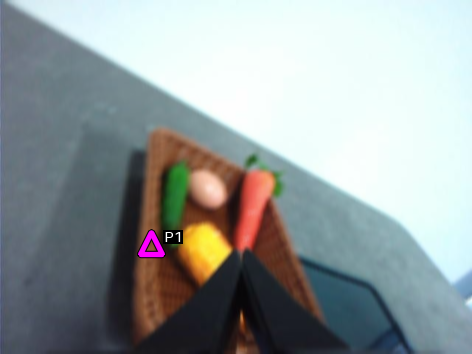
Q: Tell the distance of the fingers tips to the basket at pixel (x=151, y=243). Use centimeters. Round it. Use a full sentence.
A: From the end effector fingertips to the basket at pixel (x=151, y=243) it is 16 centimetres.
